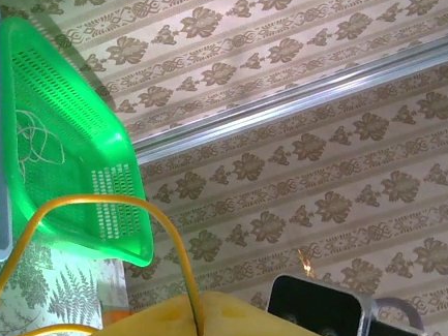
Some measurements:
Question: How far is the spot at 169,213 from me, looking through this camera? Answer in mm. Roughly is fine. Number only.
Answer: 879

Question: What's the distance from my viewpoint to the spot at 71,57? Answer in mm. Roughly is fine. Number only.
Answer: 660

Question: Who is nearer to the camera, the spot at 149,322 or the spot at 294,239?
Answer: spot at 149,322

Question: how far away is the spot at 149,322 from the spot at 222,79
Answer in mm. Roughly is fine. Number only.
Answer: 773

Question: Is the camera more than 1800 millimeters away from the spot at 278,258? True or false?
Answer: false

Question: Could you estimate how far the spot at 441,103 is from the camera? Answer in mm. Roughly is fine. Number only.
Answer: 862

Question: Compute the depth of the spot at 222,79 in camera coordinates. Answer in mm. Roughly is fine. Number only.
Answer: 820

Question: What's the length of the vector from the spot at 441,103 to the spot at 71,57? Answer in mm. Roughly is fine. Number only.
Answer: 734

